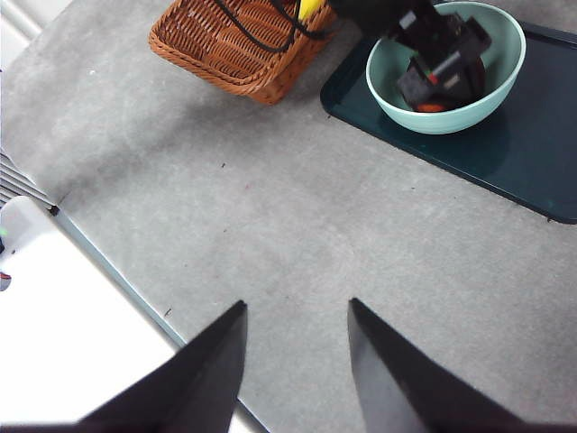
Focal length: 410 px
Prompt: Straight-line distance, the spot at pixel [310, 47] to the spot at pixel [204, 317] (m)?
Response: 0.287

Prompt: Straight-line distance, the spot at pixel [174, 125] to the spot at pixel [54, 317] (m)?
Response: 0.242

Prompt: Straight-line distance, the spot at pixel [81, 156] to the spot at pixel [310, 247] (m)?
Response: 0.334

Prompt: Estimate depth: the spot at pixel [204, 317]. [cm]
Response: 36.5

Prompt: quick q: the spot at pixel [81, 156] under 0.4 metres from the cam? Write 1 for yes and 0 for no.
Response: 0

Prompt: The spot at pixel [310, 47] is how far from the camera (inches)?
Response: 16.5

